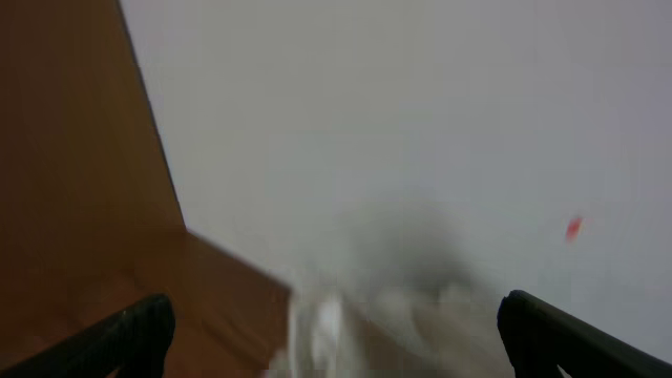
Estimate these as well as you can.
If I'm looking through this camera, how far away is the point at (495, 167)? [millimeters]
About 182mm.

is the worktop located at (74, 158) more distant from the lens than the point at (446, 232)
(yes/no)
Yes.

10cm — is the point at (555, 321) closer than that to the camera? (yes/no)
Yes.

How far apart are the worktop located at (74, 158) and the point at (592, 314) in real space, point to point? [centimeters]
About 38.7cm.

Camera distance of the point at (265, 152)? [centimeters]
About 27.3cm.

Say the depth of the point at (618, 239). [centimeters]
About 16.5cm.

